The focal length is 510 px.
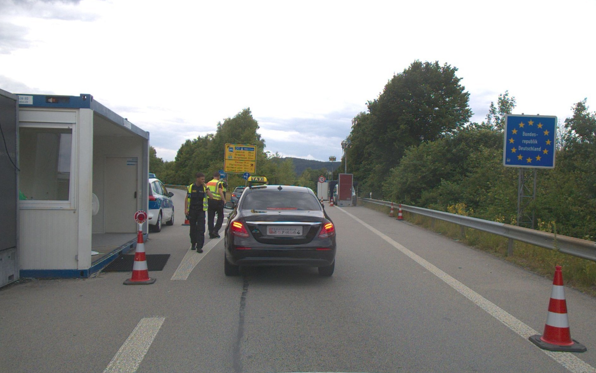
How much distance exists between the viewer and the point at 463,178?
2482 centimetres

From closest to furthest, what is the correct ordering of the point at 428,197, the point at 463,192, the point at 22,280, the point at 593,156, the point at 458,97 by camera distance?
the point at 22,280 → the point at 593,156 → the point at 463,192 → the point at 428,197 → the point at 458,97

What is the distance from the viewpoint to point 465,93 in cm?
4570

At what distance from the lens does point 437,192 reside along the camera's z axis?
983 inches

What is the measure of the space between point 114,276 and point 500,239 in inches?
382

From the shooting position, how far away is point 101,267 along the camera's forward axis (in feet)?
29.1

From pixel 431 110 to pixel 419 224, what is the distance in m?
22.7

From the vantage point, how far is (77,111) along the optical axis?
809 centimetres

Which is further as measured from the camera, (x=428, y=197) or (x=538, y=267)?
(x=428, y=197)

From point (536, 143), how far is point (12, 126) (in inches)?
537

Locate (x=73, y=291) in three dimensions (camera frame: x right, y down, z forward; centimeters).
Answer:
(-315, 141, 719)

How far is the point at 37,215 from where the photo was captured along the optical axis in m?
8.04

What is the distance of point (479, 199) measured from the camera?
21068mm

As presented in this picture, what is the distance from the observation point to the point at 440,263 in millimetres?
10430

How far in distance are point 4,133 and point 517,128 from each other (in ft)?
43.9

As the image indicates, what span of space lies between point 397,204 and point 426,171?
2854 millimetres

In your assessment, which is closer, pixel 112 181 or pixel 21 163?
pixel 21 163

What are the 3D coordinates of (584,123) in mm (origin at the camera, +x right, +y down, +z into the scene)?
(8731, -1825, 15437)

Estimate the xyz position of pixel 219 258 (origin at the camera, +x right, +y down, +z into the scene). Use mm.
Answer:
(-1597, 1403, 10463)

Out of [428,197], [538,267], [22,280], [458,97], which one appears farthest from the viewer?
[458,97]

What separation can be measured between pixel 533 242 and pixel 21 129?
32.1 feet

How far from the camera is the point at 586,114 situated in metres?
16.2
